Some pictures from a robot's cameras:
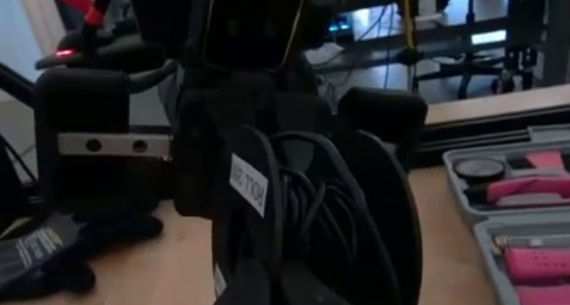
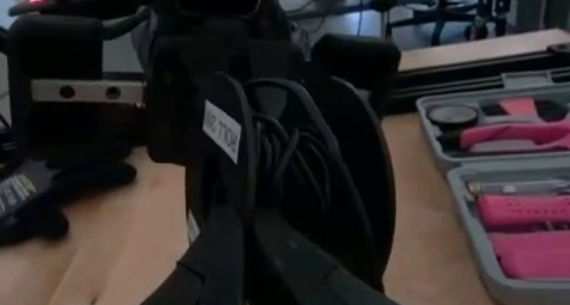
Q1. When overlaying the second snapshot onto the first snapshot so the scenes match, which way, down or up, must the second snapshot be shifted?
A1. down

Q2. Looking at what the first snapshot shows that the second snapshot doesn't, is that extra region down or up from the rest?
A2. up

